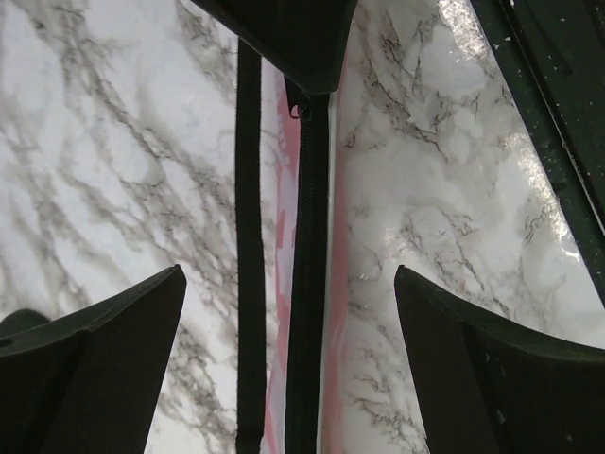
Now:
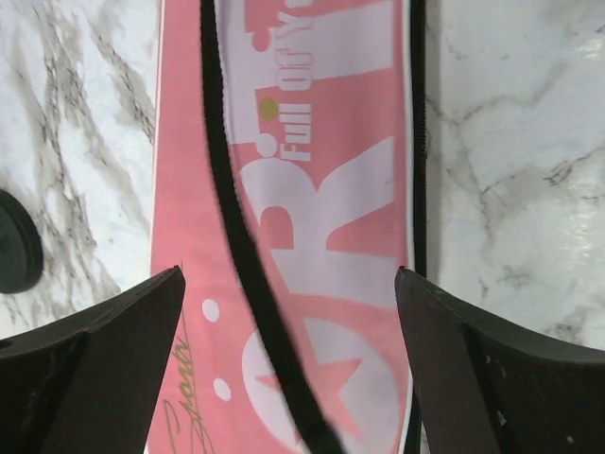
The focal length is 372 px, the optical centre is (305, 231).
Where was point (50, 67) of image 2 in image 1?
[38, 207]
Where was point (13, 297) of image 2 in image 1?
hidden
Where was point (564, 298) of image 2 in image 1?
[394, 211]
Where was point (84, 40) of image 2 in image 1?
[55, 180]
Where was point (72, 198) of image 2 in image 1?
[76, 291]
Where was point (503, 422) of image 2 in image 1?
on the gripper
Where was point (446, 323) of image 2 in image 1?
on the gripper
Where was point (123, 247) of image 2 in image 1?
hidden
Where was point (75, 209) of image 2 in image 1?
[80, 298]
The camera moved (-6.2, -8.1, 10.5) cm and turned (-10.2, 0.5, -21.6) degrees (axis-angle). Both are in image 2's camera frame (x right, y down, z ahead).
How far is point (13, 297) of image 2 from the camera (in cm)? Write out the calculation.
Match in image 1: hidden, so can't triangulate
Depth by eye ~ 39.7 cm
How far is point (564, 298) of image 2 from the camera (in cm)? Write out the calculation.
Match in image 1: (394, 211)
Lens distortion: small
Without the rotation = (394, 211) rotated by (10.2, -0.5, 21.6) degrees = (406, 180)
Parallax in x = 406 - 564 = -158 px
Pixels from centre = 406 - 305 = 101 px
Depth = (focal length * move right - pixels from centre * move ahead) / parallax = (372 * (-6.2) - 101 * 10.5) / (-158) = (-2306.4 - 1060.5) / (-158) = -3366.9 / (-158) = 21.3 cm
